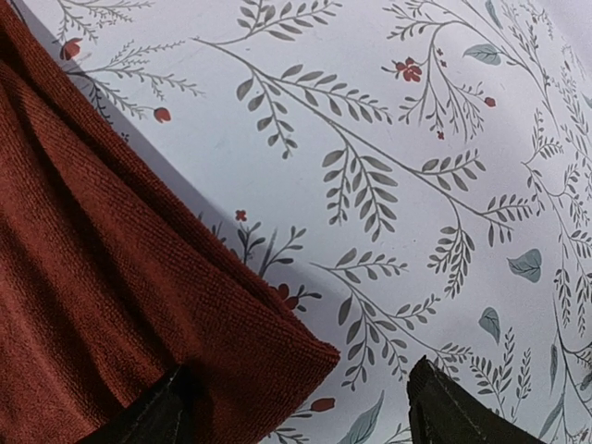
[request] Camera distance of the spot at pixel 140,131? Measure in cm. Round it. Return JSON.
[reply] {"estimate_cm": 10}
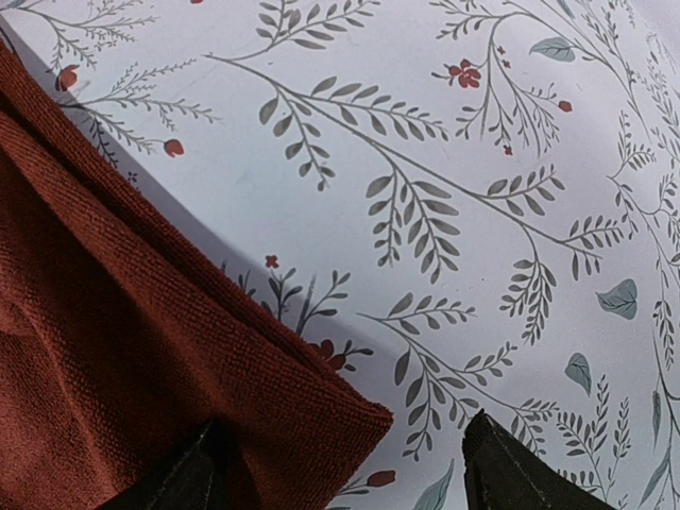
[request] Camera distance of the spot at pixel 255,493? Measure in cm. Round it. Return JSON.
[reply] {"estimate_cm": 9}
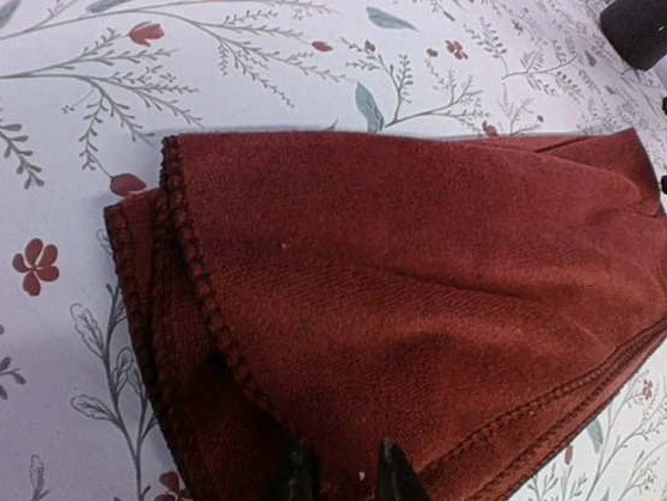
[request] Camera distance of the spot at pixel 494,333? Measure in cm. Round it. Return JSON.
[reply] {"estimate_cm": 13}
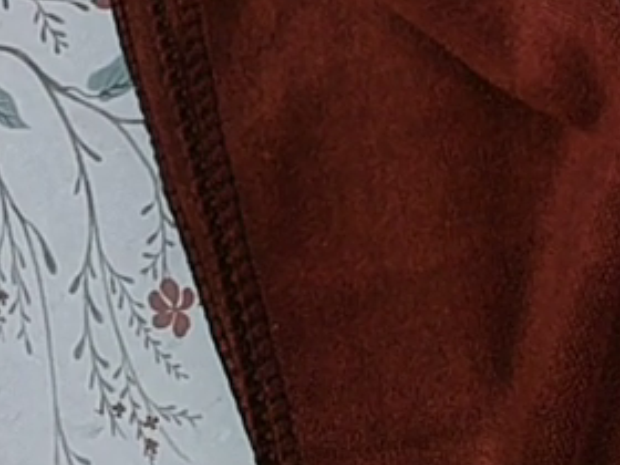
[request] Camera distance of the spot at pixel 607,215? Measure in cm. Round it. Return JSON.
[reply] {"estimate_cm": 15}
